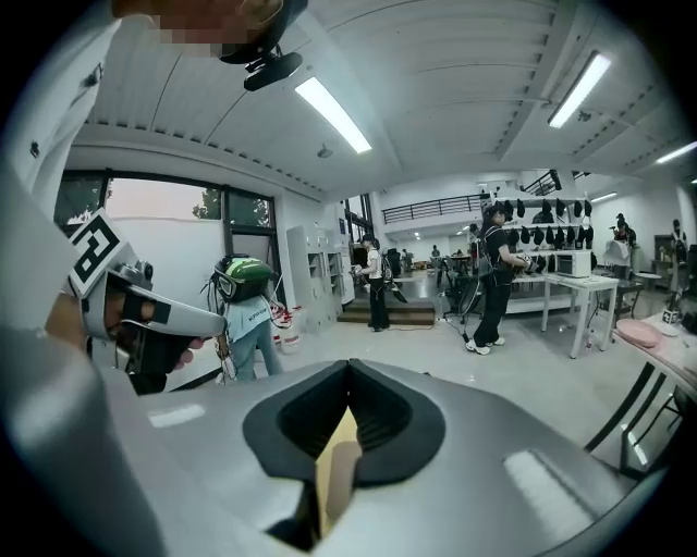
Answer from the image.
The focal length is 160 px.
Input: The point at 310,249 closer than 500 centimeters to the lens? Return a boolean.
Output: true
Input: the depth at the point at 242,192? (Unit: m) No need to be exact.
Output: about 2.28 meters
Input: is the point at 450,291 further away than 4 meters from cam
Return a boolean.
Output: false
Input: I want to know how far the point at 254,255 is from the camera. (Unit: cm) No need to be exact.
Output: about 257 centimeters
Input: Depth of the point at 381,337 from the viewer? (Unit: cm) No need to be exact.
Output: about 232 centimeters
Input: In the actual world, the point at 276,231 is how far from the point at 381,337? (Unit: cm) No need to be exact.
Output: about 258 centimeters
